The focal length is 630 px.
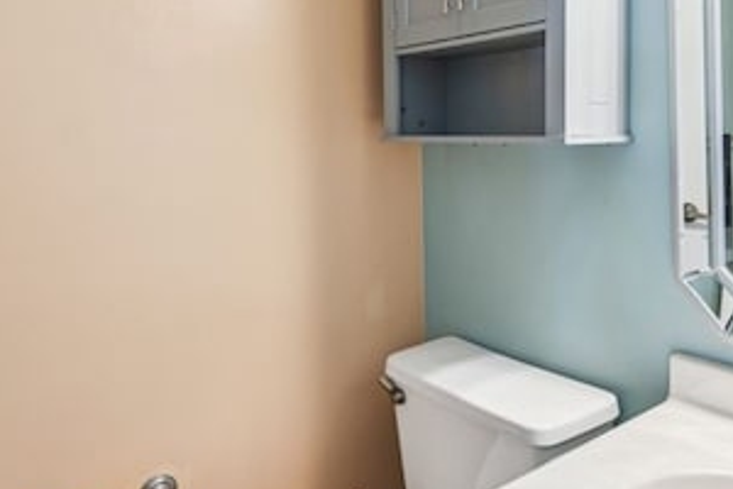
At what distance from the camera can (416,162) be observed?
63.5 inches

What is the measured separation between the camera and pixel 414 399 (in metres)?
1.40

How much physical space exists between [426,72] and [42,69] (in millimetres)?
773

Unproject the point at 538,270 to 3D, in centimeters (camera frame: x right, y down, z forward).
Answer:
(37, 5, 133)

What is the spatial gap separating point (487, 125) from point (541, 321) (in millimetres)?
440

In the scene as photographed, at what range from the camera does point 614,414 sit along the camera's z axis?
117 cm

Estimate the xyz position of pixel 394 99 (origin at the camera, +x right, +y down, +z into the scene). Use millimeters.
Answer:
(70, -334, 1403)

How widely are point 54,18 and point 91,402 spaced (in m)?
0.70

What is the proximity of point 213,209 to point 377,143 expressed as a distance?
0.42 meters

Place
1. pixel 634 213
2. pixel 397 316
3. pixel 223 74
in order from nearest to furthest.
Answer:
pixel 634 213, pixel 223 74, pixel 397 316

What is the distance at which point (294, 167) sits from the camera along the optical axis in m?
1.44

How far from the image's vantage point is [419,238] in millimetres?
1650

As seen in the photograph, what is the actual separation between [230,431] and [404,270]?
20.7 inches

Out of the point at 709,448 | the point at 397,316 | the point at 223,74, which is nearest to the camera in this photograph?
the point at 709,448

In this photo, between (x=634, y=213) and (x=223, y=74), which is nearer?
(x=634, y=213)

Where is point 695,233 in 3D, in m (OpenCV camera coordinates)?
(0.55, -0.02, 1.01)

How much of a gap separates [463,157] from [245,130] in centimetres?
50

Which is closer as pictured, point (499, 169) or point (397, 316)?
point (499, 169)

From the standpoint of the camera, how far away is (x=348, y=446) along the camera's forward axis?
1.63 meters

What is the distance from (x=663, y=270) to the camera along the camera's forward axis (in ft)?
3.54

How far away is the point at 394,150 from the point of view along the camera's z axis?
1.58 metres

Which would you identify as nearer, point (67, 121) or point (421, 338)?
point (67, 121)

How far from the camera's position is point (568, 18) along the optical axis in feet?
3.17
